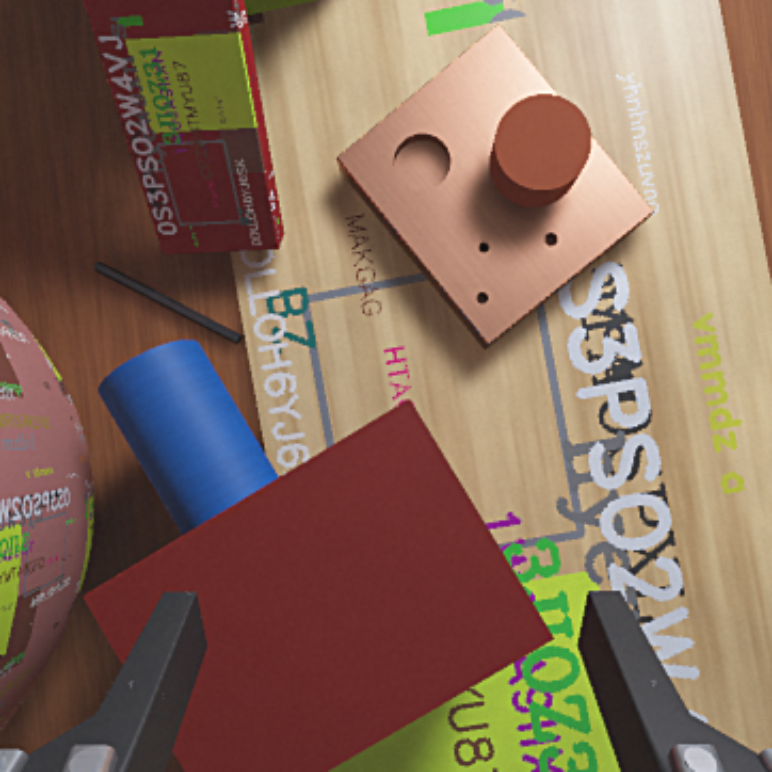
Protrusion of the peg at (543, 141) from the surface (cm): 1.6 centimetres
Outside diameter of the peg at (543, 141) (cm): 3.3 centimetres
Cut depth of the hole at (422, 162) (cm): 0.5 centimetres
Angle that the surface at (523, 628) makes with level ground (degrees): 0 degrees
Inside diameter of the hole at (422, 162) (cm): 2.2 centimetres
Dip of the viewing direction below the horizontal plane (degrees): 84 degrees
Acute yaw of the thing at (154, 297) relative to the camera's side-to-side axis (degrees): 28 degrees
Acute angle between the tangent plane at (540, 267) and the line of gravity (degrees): 90 degrees
